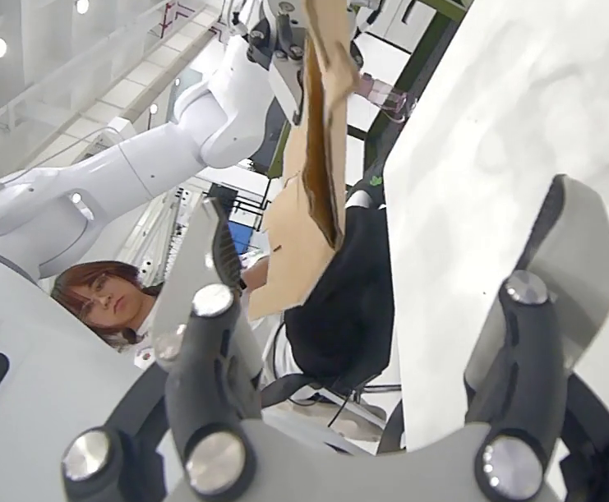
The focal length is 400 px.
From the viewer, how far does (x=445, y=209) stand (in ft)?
1.559

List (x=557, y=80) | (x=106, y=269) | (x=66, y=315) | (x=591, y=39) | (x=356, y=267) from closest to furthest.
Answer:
(x=591, y=39), (x=557, y=80), (x=66, y=315), (x=356, y=267), (x=106, y=269)

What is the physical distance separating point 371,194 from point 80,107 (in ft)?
20.982

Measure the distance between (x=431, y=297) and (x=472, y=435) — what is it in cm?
41.9

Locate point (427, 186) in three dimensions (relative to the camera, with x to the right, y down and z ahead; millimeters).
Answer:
(171, -92, 538)

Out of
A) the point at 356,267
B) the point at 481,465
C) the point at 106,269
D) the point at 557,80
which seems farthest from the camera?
the point at 106,269

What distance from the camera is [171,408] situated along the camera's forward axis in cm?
7.7

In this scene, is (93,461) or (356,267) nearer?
(93,461)

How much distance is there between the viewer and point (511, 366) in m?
0.069

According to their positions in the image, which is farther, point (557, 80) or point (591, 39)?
point (557, 80)

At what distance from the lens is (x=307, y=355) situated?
89.0 cm

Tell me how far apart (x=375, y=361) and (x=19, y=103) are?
5.985 metres

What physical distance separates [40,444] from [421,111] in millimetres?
633

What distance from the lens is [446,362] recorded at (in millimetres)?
401

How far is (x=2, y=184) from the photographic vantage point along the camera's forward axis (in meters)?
0.545

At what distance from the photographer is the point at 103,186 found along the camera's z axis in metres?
0.561

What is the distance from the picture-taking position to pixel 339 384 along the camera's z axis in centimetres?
95.2

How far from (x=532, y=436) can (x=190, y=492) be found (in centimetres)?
5.3

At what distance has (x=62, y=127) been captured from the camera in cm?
582.0

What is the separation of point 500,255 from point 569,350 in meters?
0.303

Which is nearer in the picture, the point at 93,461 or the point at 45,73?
the point at 93,461

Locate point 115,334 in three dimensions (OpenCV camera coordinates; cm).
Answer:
(-47.9, 20.6, 113.4)

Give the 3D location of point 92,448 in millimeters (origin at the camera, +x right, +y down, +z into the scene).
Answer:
(-37, 34, 79)
